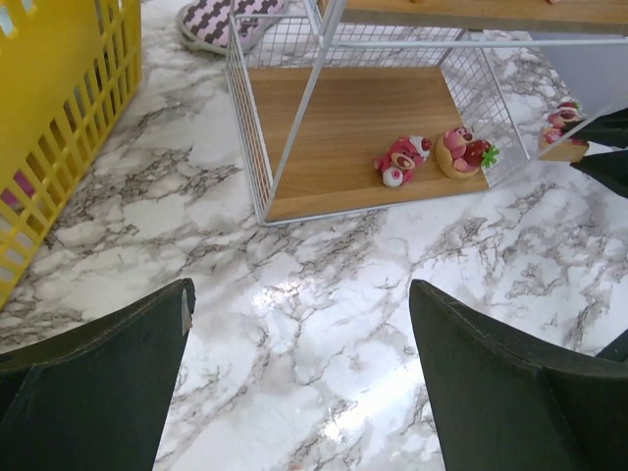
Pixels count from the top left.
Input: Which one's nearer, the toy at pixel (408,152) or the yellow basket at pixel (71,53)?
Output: the yellow basket
